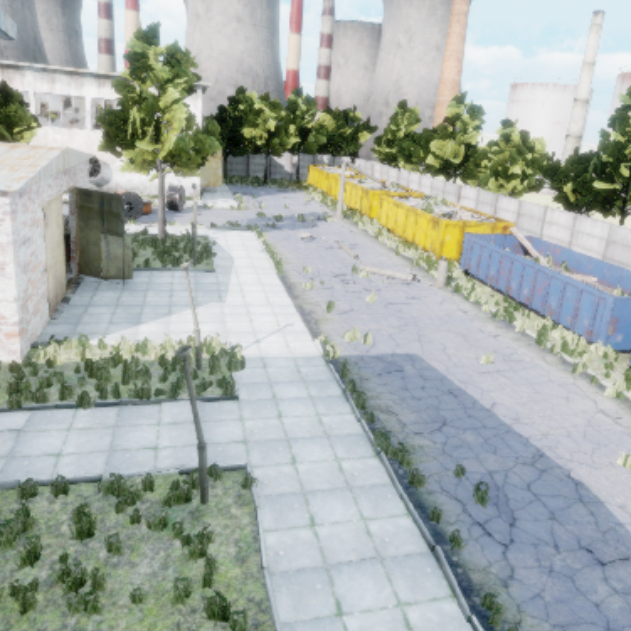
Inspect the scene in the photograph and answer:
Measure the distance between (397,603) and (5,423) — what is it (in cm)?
974

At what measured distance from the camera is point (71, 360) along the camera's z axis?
1655 centimetres

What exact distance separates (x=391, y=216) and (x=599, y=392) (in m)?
25.6

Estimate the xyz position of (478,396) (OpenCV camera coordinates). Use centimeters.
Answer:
(495, 239, 1622)

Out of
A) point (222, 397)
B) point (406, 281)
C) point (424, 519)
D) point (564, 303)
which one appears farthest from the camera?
point (406, 281)

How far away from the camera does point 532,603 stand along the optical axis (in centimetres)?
925

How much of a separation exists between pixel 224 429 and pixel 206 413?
0.95 metres

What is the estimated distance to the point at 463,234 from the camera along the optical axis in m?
32.5

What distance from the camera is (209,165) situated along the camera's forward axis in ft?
178

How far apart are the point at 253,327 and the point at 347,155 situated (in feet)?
190

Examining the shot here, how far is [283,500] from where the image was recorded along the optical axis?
1128 centimetres

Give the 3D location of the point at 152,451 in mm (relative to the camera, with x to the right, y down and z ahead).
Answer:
(-3636, 3017, 12558)

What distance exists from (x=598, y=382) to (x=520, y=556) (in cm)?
939

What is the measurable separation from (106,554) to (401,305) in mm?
16758

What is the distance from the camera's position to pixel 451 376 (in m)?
17.4

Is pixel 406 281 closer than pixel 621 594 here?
No

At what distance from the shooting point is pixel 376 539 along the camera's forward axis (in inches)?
410

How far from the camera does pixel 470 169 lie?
4977 cm

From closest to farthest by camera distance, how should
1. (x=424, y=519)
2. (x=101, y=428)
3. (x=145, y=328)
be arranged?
(x=424, y=519) < (x=101, y=428) < (x=145, y=328)

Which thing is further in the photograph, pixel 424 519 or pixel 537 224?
pixel 537 224

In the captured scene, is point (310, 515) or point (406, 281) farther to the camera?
point (406, 281)

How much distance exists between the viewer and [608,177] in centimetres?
3039

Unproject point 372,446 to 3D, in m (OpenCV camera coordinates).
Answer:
(1.43, 3.15, 13.31)
